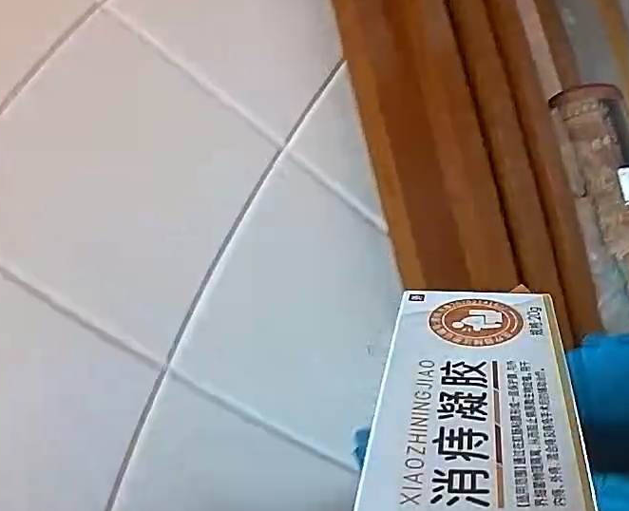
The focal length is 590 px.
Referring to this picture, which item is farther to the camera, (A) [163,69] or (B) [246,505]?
(A) [163,69]

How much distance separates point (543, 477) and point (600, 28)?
1803 mm

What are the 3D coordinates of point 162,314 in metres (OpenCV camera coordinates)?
(-0.220, 0.076, 0.818)

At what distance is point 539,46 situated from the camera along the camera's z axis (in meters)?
1.594

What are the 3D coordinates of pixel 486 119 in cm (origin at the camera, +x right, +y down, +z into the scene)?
(32.3, -27.9, 110.7)

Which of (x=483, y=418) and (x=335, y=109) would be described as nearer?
(x=483, y=418)

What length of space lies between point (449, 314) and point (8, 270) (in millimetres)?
721

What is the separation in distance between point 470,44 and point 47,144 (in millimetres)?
811

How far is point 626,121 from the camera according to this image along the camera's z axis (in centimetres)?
135.3

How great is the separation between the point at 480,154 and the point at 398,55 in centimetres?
24.3

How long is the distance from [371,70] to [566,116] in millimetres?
631

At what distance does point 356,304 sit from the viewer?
1.011 m

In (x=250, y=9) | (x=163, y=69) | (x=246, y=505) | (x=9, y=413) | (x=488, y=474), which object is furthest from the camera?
(x=250, y=9)

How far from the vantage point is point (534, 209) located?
3.657 feet

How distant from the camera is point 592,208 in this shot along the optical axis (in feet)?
4.297

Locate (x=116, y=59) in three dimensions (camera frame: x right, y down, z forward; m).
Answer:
(-0.323, -0.315, 0.853)

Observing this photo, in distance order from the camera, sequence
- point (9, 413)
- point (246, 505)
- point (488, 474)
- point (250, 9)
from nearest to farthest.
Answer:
point (488, 474) → point (9, 413) → point (246, 505) → point (250, 9)

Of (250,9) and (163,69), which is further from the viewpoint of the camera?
(250,9)

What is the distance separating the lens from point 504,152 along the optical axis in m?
1.098

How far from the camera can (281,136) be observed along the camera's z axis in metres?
0.997

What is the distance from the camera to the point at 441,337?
0.455 ft

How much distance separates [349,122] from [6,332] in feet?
2.275

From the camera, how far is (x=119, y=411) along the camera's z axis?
752 mm
